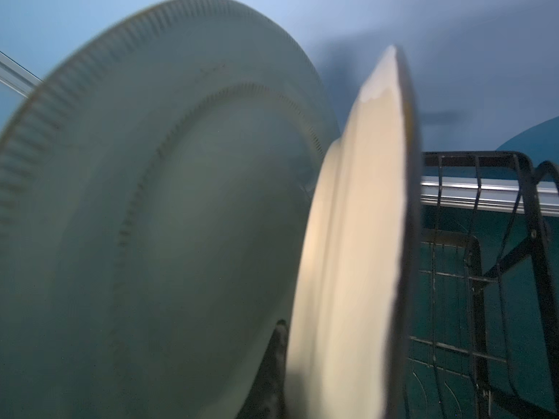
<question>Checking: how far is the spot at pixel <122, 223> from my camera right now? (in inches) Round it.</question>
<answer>3</answer>
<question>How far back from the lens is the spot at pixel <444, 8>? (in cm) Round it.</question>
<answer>18</answer>
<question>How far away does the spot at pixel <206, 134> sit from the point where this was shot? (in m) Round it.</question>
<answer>0.09</answer>
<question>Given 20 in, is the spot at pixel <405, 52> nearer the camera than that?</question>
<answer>Yes</answer>
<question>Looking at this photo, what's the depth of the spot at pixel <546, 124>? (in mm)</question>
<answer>236</answer>
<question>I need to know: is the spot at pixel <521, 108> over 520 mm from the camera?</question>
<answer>No</answer>
